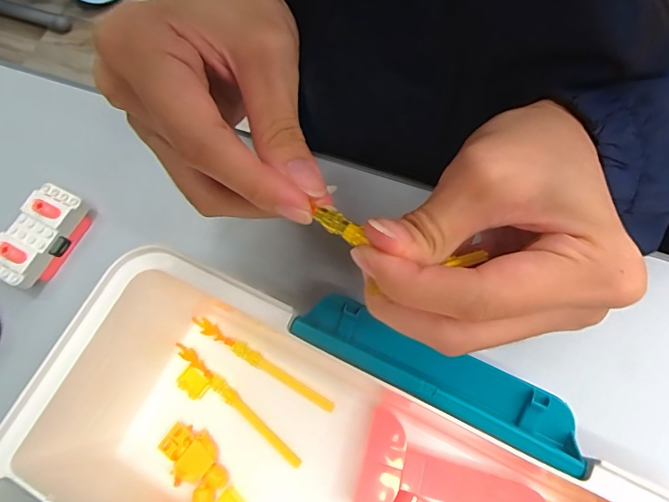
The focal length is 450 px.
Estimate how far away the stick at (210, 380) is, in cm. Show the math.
Edge pixels: (176, 345), (300, 465)
Real span ≈ 9.3 cm
Span in the image = √((300 - 176)² + (465 - 345)²) = 173 px
Depth = focal length × real span / span in the image = 450 × 9.3 / 173 = 24.2 cm
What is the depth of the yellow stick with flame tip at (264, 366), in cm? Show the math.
Edge pixels: (192, 318), (333, 409)
Real span ≈ 9.3 cm
Span in the image = √((333 - 192)² + (409 - 318)²) = 168 px
Depth = focal length × real span / span in the image = 450 × 9.3 / 168 = 24.9 cm
